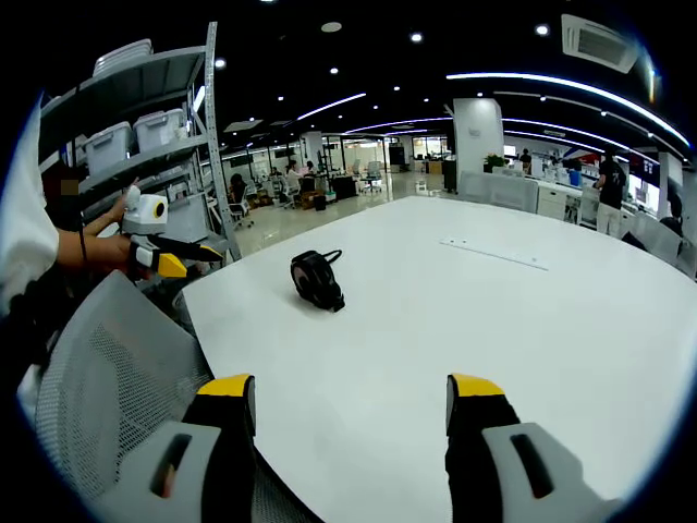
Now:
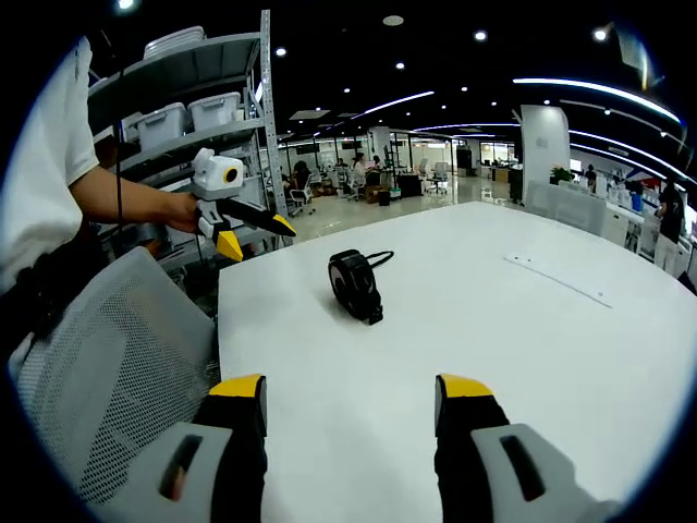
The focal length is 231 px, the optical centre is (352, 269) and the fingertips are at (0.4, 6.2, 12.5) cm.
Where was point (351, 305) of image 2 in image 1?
[316, 298]
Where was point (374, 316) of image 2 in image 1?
[337, 304]
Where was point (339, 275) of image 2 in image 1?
[302, 273]
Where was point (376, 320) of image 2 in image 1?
[340, 307]
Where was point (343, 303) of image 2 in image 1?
[308, 297]
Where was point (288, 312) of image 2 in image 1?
[259, 313]
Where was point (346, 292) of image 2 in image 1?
[310, 287]
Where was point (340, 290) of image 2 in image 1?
[304, 287]
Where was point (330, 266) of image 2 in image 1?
[292, 267]
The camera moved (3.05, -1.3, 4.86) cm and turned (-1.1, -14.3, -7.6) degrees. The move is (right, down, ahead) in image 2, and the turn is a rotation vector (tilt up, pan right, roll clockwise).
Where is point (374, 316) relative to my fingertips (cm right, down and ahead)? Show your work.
Match in image 1: (337, 304)
Lens distortion: small
With the camera's turn undone = (337, 304) rotated by (1.1, 14.3, 7.6) degrees = (391, 301)
Shift in x = 391 - 374 = 17 px
Pixels from centre = 391 - 352 = 39 px
Depth = (focal length * move right - pixels from centre * move ahead) / shift = (231 * 3.05 - 39 * 4.86) / 17 = (704.55 - 189.54) / 17 = 515.01 / 17 = 30.3 cm
Right of the camera = (x - centre x) * depth / focal length = (374 - 352) * 30.3 / 231 = 2.9 cm
Down from the camera = (y - centre y) * depth / focal length = (316 - 269) * 30.3 / 231 = 6.2 cm
Offset = (right, down, depth) - fingertips = (2.9, 6.2, 30.3) - (0.4, 6.2, 12.5) = (2.5, 0.0, 17.8) cm
Is that point where the fingertips would close? no
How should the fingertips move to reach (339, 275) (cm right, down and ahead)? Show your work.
Match in image 1: (302, 273)
Lens distortion: small
With the camera's turn undone = (302, 273) rotated by (1.1, 14.3, 7.6) degrees = (360, 266)
Shift in x = 360 - 339 = 21 px
Pixels from centre = 360 - 352 = 8 px
Depth = (focal length * move right - pixels from centre * move ahead) / shift = (231 * 3.05 - 8 * 4.86) / 21 = (704.55 - 38.88) / 21 = 665.67 / 21 = 31.7 cm
Right of the camera = (x - centre x) * depth / focal length = (339 - 352) * 31.7 / 231 = -1.8 cm
Down from the camera = (y - centre y) * depth / focal length = (275 - 269) * 31.7 / 231 = 0.8 cm
Offset = (right, down, depth) - fingertips = (-1.8, 0.8, 31.7) - (0.4, 6.2, 12.5) = (-2.2, -5.4, 19.2) cm
Is that point where the fingertips would close? no
